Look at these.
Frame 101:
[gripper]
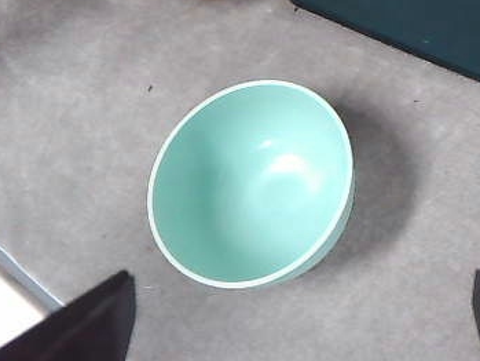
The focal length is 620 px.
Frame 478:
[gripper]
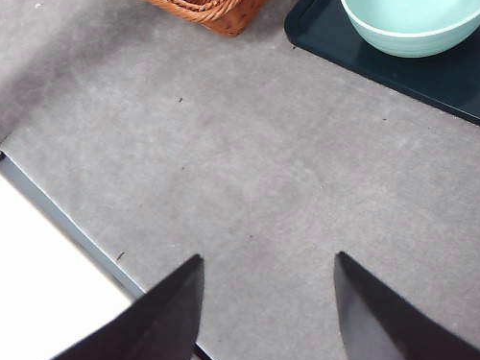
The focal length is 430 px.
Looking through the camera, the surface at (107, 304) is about 37 cm away.
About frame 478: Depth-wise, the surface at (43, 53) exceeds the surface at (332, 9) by 13 cm.
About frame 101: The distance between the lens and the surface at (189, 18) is 48 cm.
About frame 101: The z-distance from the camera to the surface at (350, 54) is 41 cm.
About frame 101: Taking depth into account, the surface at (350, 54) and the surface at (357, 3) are 4 cm apart.
